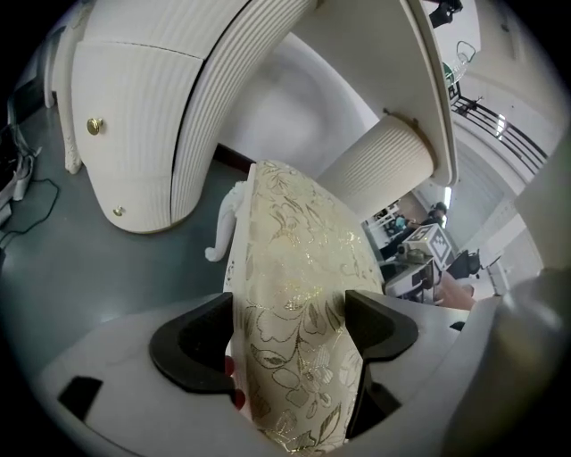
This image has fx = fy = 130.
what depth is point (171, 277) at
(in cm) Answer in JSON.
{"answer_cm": 29.4}
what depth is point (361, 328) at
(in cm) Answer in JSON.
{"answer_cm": 7.3}
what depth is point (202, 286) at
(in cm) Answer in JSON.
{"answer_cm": 33.7}
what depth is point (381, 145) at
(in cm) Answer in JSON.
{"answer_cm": 34.7}
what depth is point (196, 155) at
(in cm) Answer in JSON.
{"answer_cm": 25.6}
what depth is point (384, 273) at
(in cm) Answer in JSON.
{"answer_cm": 25.5}
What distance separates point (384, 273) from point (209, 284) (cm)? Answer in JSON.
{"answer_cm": 46.7}
